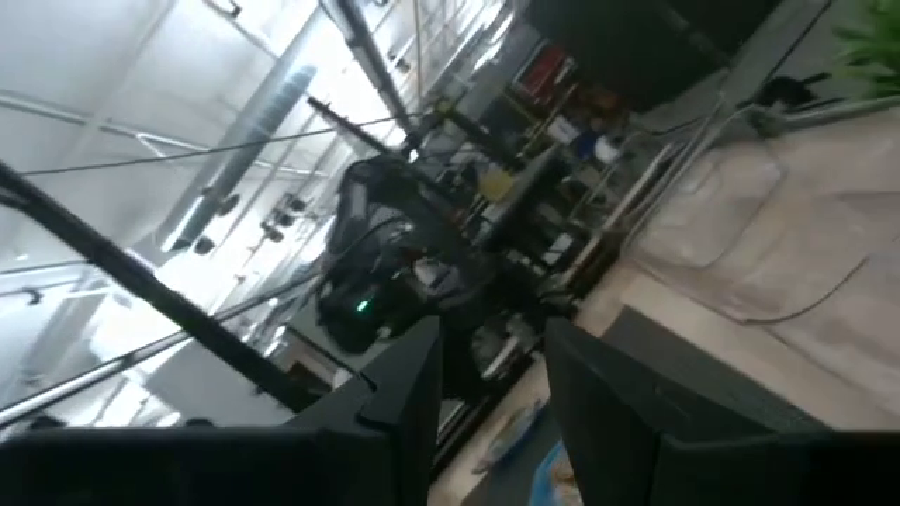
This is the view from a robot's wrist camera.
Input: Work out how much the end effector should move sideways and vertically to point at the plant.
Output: right by 10 inches, up by 3 inches
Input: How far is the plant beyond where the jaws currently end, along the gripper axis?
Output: 8 inches
